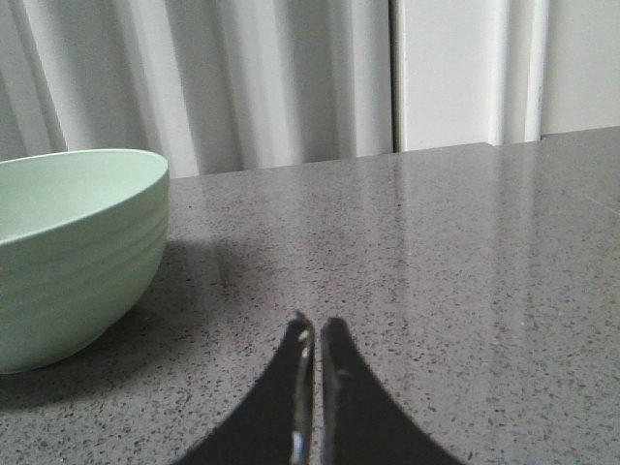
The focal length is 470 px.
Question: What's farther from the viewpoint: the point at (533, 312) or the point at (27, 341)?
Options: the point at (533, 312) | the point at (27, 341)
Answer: the point at (533, 312)

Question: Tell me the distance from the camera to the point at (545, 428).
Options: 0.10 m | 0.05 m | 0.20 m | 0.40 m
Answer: 0.20 m

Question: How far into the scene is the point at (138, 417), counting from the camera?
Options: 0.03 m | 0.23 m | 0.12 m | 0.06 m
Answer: 0.23 m

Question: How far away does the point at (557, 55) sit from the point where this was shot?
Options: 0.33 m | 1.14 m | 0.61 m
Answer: 0.61 m

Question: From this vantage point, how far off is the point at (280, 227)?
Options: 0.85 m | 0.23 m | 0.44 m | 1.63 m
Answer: 0.44 m

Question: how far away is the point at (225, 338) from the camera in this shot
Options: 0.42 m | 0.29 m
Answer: 0.29 m

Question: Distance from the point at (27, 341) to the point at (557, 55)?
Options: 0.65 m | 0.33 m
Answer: 0.65 m

